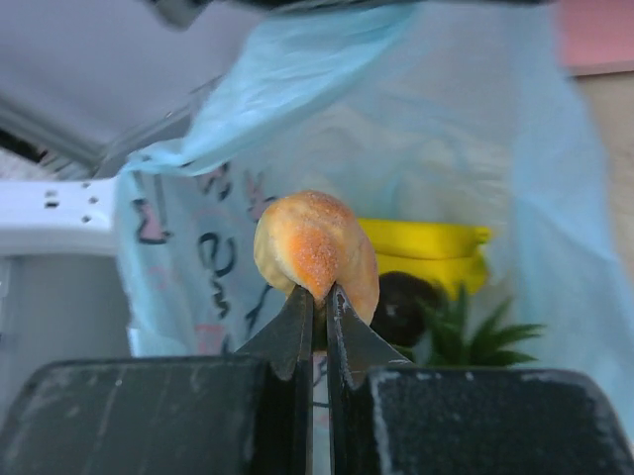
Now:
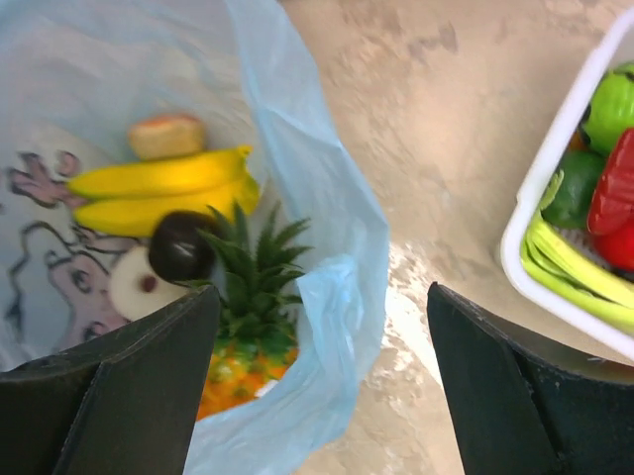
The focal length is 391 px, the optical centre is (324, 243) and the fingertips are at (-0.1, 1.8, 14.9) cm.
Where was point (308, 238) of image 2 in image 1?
[534, 348]
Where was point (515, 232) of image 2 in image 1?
out of view
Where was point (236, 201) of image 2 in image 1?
[462, 280]
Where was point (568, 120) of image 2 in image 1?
out of view
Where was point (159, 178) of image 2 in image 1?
[388, 237]
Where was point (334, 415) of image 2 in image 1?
out of view
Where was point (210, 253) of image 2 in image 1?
[420, 324]
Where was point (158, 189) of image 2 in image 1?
[385, 247]
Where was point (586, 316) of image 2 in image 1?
out of view
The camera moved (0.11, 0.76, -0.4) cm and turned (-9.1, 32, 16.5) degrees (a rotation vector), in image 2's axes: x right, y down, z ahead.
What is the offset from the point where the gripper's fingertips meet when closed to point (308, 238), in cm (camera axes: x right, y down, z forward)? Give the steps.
Same point in image 1: (534, 348)
Lens distortion: small
Without the rotation = (534, 348) rotated by (9.1, -32, -16.5) degrees = (308, 249)
Disparity in y = 249 - 238 = 11 px
Pixels from centre = 249 - 243 = 6 px
Depth = (focal length × move down - pixels from centre × move ahead) / disparity = (391 × 0.76 - 6 × (-0.4)) / 11 = (297.16 - (-2.4)) / 11 = 299.56 / 11 = 27.2 cm
Right of the camera = (x - centre x) × depth / focal length = (308 - 324) × 27.2 / 391 = -1.1 cm
Down from the camera = (y - centre y) × depth / focal length = (238 - 243) × 27.2 / 391 = -0.3 cm
Offset = (right, down, depth) - fingertips = (-1.1, -0.3, 27.2) - (-0.1, 1.8, 14.9) = (-1.0, -2.1, 12.3) cm
Would closing now pinch that exact spot? no
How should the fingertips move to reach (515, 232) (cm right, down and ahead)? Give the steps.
Same point in image 1: out of view, so can't triangulate
Estimated depth ≈ 28.6 cm
Right of the camera = (x - centre x) × depth / focal length = (515 - 324) × 28.6 / 391 = 14.0 cm
Down from the camera = (y - centre y) × depth / focal length = (232 - 243) × 28.6 / 391 = -0.8 cm
Offset = (right, down, depth) - fingertips = (14.0, -0.8, 28.6) - (-0.1, 1.8, 14.9) = (14.1, -2.6, 13.7) cm
Would closing now pinch that exact spot? no
